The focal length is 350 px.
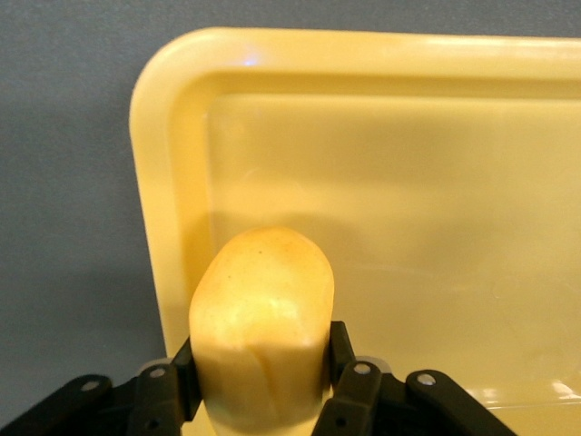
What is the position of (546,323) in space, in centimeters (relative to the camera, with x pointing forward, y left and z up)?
(22.4, -16.3, -6.6)

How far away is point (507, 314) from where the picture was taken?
21.9cm

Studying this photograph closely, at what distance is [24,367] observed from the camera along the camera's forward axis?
8.21 inches

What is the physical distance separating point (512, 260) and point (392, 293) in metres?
0.072

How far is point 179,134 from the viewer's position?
0.143m

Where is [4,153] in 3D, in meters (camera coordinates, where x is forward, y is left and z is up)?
(0.160, 0.132, 0.032)

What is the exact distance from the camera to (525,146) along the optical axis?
177 mm

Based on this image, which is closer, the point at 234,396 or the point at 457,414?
the point at 457,414

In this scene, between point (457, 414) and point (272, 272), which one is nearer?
point (457, 414)

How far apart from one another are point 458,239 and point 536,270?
0.189 ft

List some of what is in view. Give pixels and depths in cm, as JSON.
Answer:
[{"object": "tray", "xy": [172, 136], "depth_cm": 13.9}, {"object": "potato", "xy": [261, 328], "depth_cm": 12.2}]

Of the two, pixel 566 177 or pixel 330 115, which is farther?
pixel 566 177

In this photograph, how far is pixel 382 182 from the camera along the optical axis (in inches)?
6.99

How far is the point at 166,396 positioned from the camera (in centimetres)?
9.9

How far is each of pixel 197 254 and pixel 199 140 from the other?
5.4 centimetres

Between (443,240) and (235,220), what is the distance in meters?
0.114

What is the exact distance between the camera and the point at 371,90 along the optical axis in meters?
0.156

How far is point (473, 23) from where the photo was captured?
15.5cm
